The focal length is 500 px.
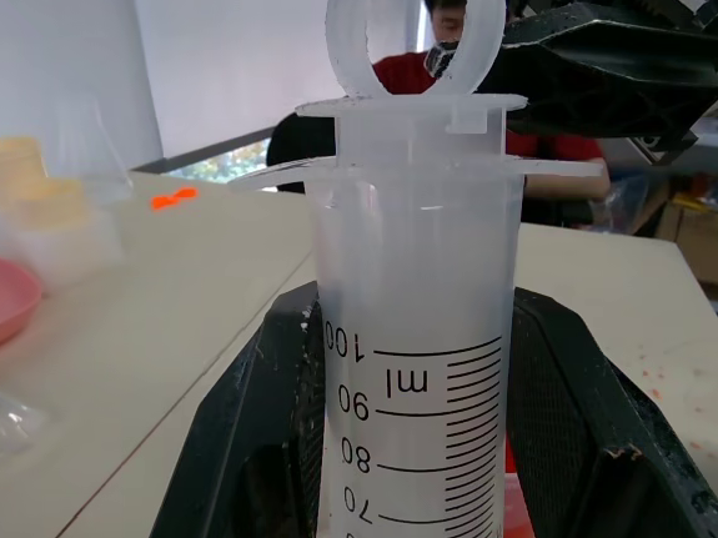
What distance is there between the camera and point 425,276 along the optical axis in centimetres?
7.4

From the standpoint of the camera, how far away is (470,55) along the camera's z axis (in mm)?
73

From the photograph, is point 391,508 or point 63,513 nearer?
point 391,508

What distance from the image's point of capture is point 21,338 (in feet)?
1.24

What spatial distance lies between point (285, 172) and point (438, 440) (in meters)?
0.05

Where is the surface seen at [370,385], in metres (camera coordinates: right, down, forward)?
(0.002, 0.019, 0.080)

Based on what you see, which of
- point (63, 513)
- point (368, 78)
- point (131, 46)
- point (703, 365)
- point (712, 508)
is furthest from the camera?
point (131, 46)

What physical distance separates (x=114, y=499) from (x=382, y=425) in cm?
24.9

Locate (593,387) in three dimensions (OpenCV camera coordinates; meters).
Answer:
(0.031, 0.016, 0.065)

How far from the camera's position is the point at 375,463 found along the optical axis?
0.272ft

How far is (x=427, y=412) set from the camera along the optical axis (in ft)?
0.26

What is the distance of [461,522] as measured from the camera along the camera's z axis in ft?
0.28

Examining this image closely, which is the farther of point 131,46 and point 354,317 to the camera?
point 131,46

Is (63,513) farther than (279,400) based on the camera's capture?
Yes

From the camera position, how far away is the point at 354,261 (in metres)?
0.08

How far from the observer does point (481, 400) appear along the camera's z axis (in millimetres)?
81

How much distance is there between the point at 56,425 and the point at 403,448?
0.985ft

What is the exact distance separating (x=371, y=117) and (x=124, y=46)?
0.88 m

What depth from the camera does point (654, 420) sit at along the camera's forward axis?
0.205 ft

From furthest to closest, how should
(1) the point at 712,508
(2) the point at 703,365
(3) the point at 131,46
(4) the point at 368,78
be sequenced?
(3) the point at 131,46, (2) the point at 703,365, (4) the point at 368,78, (1) the point at 712,508

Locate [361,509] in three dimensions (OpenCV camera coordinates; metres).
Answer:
(0.000, 0.044, 0.088)

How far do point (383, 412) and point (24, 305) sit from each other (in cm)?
39.6

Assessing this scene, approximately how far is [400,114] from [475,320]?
34 millimetres
